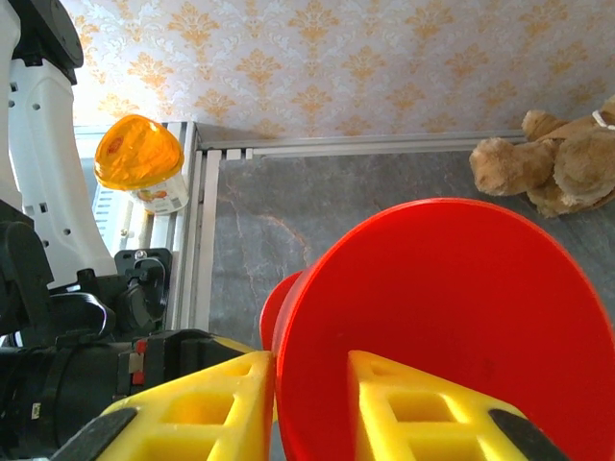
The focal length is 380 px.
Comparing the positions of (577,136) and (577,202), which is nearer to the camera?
(577,136)

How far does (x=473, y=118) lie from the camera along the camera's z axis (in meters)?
0.61

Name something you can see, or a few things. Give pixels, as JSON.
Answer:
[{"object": "red wine glass", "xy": [452, 307]}]

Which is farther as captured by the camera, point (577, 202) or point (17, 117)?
point (577, 202)

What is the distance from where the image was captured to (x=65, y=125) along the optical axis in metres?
0.33

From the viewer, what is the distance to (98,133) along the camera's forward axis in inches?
22.44

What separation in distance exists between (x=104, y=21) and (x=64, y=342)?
38.8 centimetres

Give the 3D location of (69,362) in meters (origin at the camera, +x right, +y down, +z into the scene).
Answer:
(-0.127, 0.071, 0.196)

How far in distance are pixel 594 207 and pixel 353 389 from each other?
0.57 meters

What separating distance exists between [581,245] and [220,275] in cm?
46.9

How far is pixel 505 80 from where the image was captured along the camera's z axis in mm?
545

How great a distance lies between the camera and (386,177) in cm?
53.5

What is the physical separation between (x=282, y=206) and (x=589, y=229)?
1.361ft

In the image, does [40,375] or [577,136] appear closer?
[40,375]

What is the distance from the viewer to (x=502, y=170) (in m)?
0.43

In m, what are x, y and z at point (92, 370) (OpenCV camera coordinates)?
(-0.114, 0.074, 0.193)

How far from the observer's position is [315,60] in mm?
497

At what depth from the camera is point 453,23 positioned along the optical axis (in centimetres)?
46.0
